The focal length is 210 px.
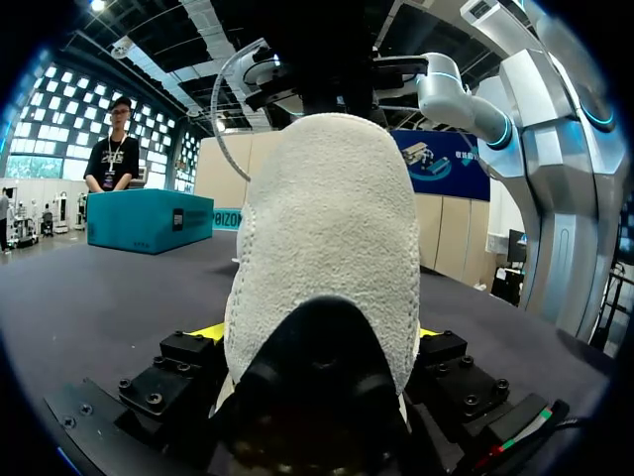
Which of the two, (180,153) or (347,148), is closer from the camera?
(347,148)

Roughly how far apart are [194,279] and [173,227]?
26.0 centimetres

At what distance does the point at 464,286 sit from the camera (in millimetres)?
321

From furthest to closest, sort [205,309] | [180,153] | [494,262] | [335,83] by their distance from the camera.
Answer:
1. [180,153]
2. [494,262]
3. [205,309]
4. [335,83]

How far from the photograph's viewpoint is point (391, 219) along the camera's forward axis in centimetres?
6.0

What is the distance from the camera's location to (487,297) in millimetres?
257

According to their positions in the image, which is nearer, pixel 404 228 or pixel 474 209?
pixel 404 228

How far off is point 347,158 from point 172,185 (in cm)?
785.0

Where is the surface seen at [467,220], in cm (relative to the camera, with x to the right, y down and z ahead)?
(189.7, -28.0, 210.7)

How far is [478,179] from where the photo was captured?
4.590ft

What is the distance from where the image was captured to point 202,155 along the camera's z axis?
2348mm

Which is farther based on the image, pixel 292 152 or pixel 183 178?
pixel 183 178

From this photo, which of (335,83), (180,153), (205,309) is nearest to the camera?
(335,83)

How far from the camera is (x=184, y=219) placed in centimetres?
47.9

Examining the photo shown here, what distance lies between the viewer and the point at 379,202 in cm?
6.1

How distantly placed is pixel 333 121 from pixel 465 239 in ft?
9.21

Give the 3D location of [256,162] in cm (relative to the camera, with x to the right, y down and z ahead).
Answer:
(-72.0, -98.5, 235.1)

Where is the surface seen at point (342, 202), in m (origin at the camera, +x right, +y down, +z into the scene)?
(0.008, -0.012, 0.059)

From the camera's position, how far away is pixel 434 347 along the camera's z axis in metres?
0.06

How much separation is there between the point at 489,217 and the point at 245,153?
11.016 feet

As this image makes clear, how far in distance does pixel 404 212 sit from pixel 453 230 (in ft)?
8.75

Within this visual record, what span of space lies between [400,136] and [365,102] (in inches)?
80.54

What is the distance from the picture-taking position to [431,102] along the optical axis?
13.17 inches
